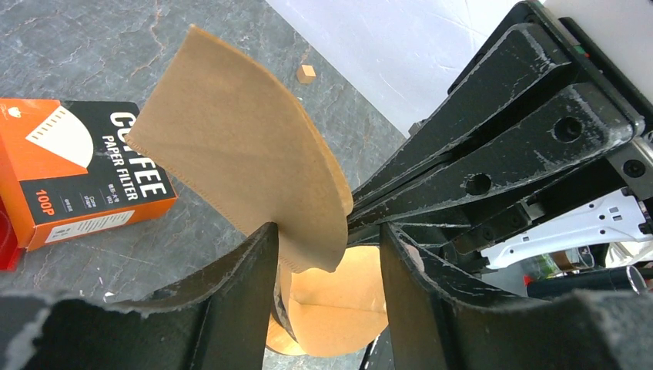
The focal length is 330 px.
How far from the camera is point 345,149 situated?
0.650 meters

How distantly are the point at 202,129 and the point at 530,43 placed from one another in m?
0.116

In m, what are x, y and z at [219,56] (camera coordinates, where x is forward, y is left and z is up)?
(0.110, 0.037, 0.043)

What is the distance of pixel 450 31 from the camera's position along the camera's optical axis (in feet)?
2.062

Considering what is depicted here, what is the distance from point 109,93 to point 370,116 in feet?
1.578

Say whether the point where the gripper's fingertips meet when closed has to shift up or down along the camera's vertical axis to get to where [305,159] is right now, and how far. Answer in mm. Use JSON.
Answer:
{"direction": "up", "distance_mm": 28}

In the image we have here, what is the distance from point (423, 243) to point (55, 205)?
12.65 inches

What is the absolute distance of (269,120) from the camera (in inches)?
4.58

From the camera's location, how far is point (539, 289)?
77.7 cm

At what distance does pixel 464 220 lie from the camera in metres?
0.159

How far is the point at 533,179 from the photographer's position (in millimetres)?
112

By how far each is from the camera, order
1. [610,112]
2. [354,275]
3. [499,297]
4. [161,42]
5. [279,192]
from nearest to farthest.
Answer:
[499,297] < [610,112] < [279,192] < [354,275] < [161,42]

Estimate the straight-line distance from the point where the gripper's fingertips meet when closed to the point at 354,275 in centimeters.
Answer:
16.2

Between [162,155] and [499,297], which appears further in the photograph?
[162,155]

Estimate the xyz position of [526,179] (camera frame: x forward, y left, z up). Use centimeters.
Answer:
(11.3, -6.7, 0.2)

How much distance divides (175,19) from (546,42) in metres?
0.595

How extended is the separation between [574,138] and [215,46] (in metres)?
0.118

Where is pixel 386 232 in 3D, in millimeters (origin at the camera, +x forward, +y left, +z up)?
(125, -21, -17)

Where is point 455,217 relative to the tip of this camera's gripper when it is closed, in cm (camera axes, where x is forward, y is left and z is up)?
(0.9, -6.1, 0.4)

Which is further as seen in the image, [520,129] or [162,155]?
[162,155]

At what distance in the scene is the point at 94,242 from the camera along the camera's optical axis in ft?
1.214

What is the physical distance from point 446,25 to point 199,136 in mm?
632

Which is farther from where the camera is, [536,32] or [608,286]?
[608,286]

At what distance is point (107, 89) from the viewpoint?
0.443 meters

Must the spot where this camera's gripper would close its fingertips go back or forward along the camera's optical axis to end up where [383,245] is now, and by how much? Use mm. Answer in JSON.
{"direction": "back", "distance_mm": 22}

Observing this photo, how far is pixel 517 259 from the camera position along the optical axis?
0.472 meters

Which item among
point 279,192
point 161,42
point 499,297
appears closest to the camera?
point 499,297
